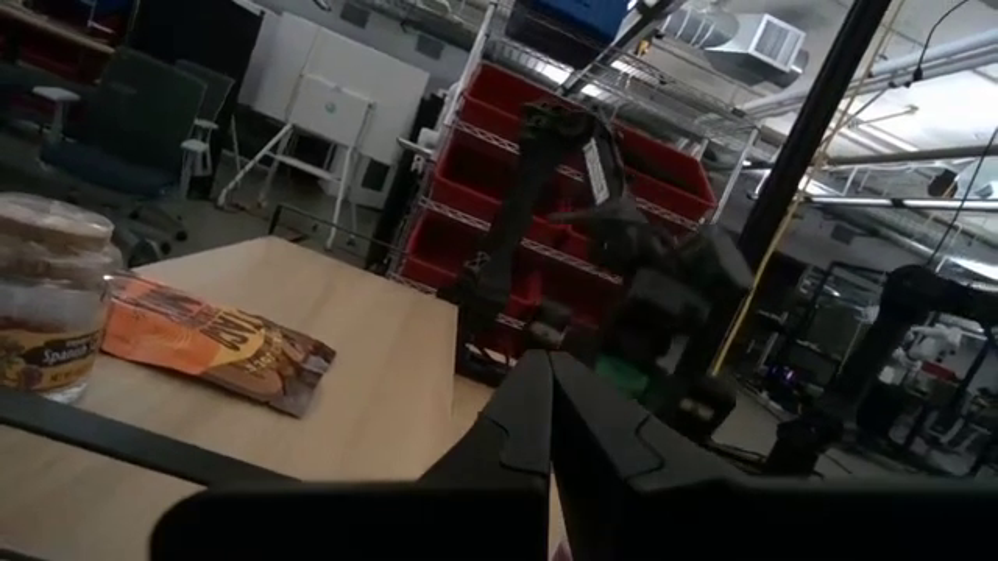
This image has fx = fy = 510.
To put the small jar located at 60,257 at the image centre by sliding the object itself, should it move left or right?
Right

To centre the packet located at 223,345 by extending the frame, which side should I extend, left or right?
Left

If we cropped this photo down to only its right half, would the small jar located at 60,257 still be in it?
No

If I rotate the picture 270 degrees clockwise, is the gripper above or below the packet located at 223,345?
Above

